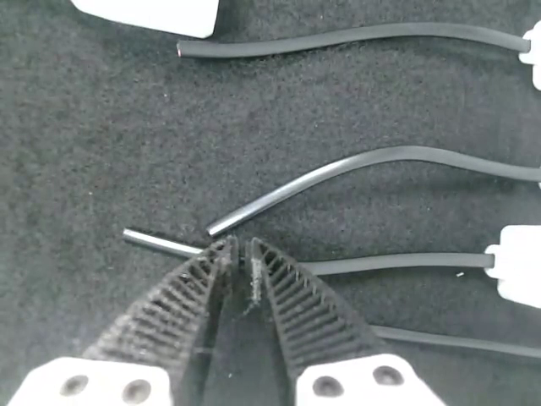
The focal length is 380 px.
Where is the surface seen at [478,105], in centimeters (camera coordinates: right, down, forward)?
(8.6, -3.7, 15.6)

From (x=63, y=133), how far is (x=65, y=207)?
2.7 centimetres

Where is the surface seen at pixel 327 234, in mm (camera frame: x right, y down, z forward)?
(24, 15, 151)

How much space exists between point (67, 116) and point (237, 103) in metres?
0.063

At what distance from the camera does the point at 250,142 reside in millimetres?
147

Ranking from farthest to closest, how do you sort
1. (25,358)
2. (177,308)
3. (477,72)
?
(477,72) → (25,358) → (177,308)

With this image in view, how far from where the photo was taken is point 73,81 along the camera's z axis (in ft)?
0.468

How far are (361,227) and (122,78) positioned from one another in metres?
0.107

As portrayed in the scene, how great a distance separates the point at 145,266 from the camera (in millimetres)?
142

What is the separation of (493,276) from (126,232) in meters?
0.142

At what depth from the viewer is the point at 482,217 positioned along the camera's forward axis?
15.6 cm

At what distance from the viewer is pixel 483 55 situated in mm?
157

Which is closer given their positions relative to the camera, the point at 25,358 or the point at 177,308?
the point at 177,308

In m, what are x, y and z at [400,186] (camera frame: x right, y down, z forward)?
(0.054, -0.004, 0.153)

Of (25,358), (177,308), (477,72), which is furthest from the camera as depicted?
(477,72)

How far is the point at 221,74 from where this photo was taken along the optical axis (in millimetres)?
147

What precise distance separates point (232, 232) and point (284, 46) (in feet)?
0.243

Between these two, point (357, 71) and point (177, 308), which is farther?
point (357, 71)

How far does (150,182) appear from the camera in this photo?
14.3cm

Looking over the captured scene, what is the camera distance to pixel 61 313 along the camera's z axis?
138 millimetres

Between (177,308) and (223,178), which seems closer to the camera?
(177,308)

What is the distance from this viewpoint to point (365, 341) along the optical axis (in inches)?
3.41
